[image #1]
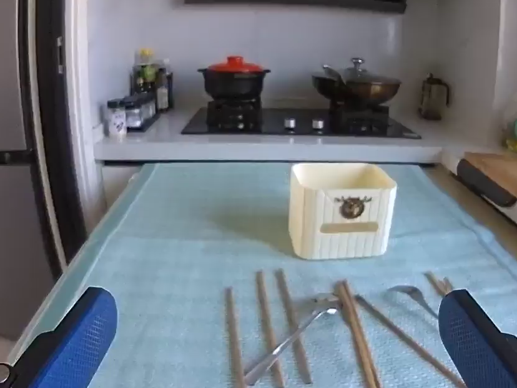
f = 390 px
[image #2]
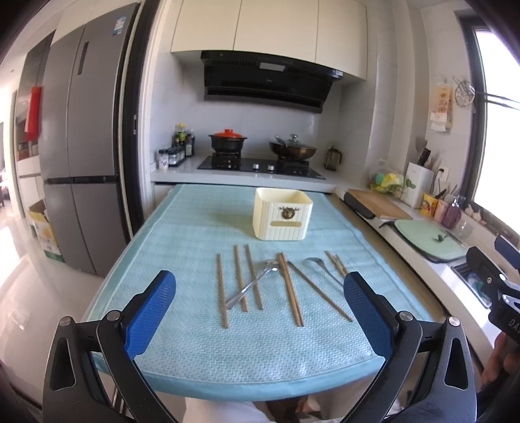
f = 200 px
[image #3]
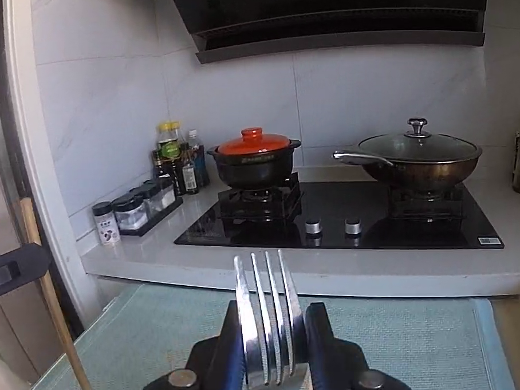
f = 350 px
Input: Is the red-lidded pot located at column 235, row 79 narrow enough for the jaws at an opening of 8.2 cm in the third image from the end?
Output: Nope
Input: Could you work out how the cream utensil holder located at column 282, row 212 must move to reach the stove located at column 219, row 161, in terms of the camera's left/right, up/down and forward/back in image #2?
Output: Left 30.5 cm, up 32.4 cm, forward 62.0 cm
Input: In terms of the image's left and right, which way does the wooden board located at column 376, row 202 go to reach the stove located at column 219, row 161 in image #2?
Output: Left
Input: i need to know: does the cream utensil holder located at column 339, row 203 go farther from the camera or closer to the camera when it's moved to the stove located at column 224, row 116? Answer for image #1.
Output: Farther
